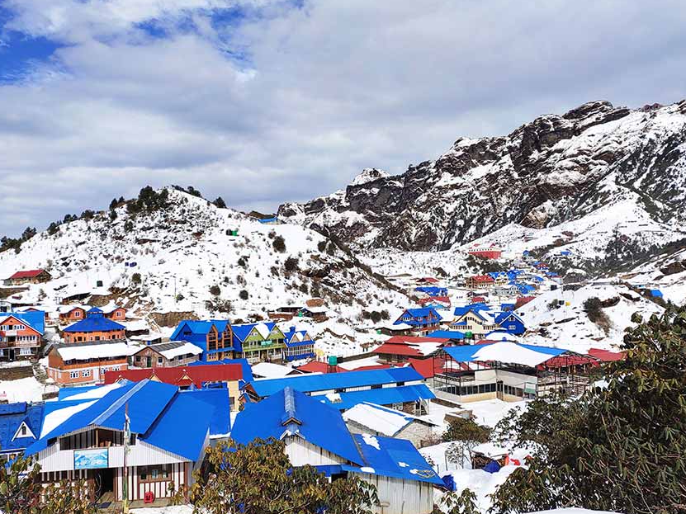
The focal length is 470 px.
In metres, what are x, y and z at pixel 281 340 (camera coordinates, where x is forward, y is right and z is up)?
(59.94, -7.91, -10.88)

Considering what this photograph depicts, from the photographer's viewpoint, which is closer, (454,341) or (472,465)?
(472,465)

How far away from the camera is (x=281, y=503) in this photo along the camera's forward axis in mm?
10113

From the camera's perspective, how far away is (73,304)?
74.3 metres

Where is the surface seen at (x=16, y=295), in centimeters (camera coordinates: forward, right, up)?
(7898, -5548, -674)

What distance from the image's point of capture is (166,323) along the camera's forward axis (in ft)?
232

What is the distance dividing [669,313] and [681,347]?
5.29 feet

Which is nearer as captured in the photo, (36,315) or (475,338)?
(36,315)

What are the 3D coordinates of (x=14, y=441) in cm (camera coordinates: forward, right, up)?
(2196, -1578, -891)

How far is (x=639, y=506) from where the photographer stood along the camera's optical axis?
9.94 metres

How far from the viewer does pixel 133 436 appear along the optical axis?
1997cm

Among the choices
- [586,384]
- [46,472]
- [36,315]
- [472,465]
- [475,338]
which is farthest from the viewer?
[475,338]

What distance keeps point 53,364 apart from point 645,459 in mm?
50307

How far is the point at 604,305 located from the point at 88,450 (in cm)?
7163

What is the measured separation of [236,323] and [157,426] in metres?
50.3

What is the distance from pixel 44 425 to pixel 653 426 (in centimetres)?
2339

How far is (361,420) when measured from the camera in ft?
93.0

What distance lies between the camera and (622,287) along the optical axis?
75.4m

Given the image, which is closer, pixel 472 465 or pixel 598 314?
pixel 472 465

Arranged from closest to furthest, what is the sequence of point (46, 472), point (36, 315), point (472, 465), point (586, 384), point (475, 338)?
point (46, 472) → point (472, 465) → point (586, 384) → point (36, 315) → point (475, 338)

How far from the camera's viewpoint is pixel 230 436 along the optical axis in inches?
919

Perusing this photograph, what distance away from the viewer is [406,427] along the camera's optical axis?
2910 cm

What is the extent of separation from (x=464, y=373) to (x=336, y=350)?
24.0 m
